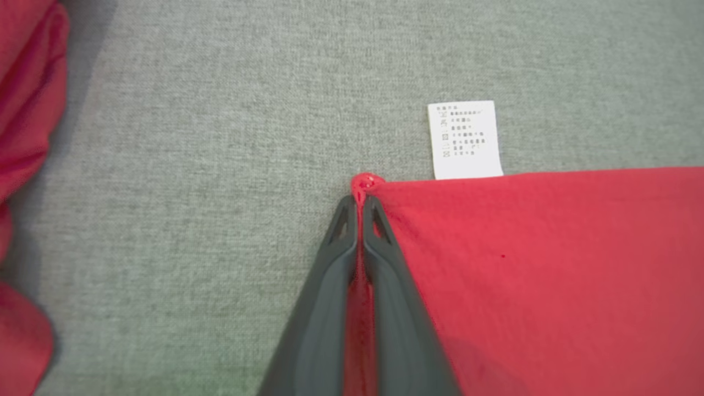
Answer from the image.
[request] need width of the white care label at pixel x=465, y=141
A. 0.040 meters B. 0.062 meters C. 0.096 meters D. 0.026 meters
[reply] D
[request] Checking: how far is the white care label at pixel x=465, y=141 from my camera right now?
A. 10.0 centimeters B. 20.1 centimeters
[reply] A
